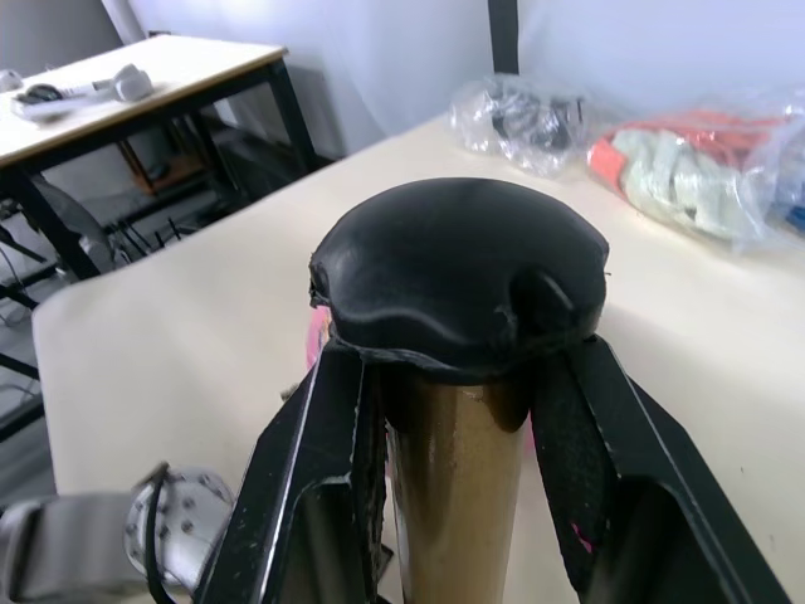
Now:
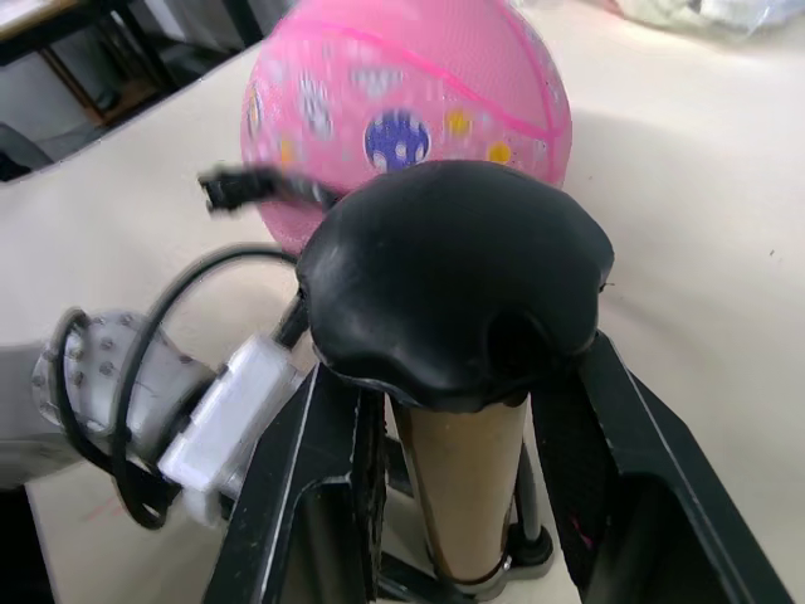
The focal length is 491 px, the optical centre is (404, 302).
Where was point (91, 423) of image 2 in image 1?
[168, 574]
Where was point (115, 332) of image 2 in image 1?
[195, 492]
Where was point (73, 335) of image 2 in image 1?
[162, 490]
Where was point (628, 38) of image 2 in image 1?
[634, 228]
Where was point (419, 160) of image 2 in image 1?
hidden
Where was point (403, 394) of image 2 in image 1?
on the gripper
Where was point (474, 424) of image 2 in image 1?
on the gripper
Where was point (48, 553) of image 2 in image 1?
out of view
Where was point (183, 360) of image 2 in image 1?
hidden
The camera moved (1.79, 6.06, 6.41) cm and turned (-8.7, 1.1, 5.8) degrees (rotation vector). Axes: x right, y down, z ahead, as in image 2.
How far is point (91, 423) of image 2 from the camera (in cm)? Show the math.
Same point in image 1: (168, 574)
Lens distortion: small
With the camera's turn undone = (168, 574) rotated by (8.7, -1.1, -5.8) degrees = (197, 506)
Shift in x = 197 − 91 = 106 px
Pixels from centre = 197 − 404 = -207 px
Depth = (focal length × move right − pixels from centre × move ahead) ÷ shift = (491 × 1.79 − (-207) × 6.41) ÷ 106 = (878.89 − (-1326.87)) ÷ 106 = 2205.76 ÷ 106 = 20.8 cm
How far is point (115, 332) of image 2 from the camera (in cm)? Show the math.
Same point in image 1: (195, 492)
Lens distortion: small
With the camera's turn undone = (195, 492) rotated by (8.7, -1.1, -5.8) degrees = (210, 431)
Shift in y = 431 − 332 = 99 px
Pixels from centre = 431 − 302 = 129 px
Depth = (focal length × move down − pixels from centre × move ahead) ÷ shift = (491 × 6.06 − 129 × 6.41) ÷ 99 = (2975.46 − 826.89) ÷ 99 = 2148.57 ÷ 99 = 21.7 cm
